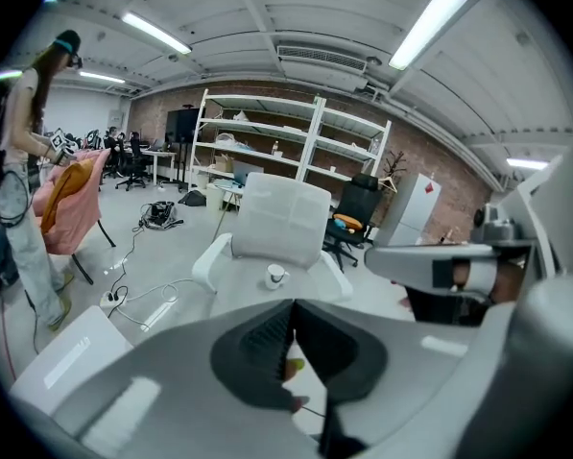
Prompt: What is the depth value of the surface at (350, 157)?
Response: 2.226 meters.

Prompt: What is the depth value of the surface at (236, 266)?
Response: 0.680 meters.

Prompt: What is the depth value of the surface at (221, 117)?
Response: 2.335 meters.

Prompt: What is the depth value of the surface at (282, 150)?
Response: 2.391 meters.

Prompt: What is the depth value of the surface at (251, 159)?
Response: 2.495 meters.

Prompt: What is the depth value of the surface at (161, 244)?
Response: 1.162 meters.

